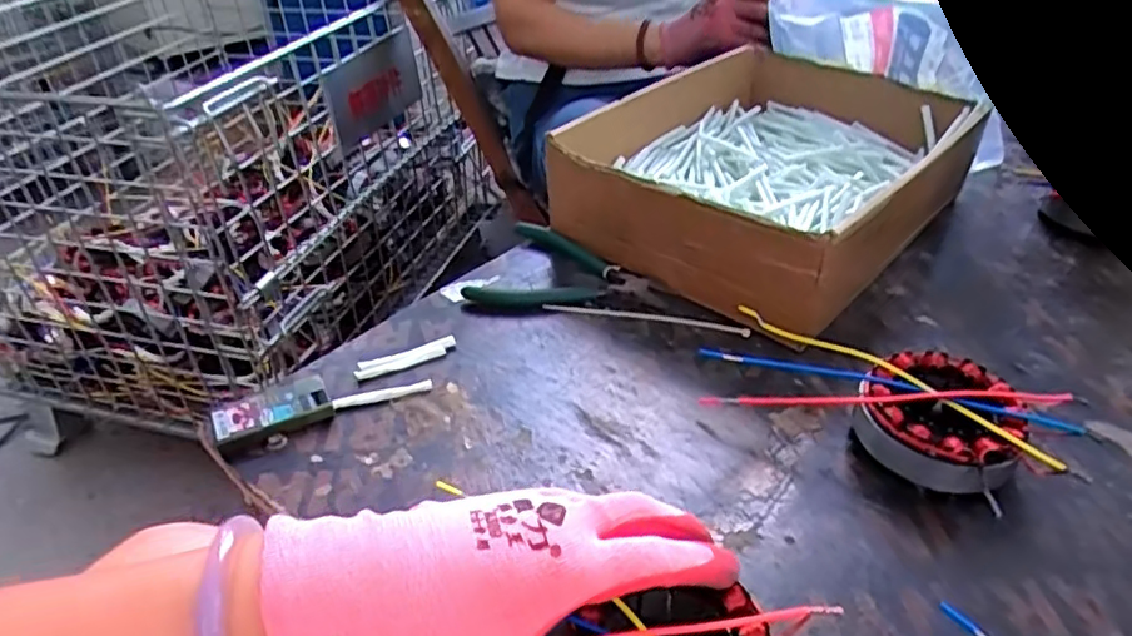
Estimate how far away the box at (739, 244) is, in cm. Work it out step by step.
Edges: (547, 135), (925, 228)
True span: about 33.5 cm
Apparent span = sqrt((925 - 547)^2 + (228 - 135)^2) = 389 px
Focal length: about 720 px
Distance = focal length * true span / apparent span = 720 * 33.5 / 389 = 62.0 cm
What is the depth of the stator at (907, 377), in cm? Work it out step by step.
Edges: (736, 307), (1086, 476)
True span: about 23.2 cm
Apparent span = sqrt((1086 - 736)^2 + (476 - 307)^2) = 389 px
Distance = focal length * true span / apparent span = 720 * 23.2 / 389 = 42.9 cm
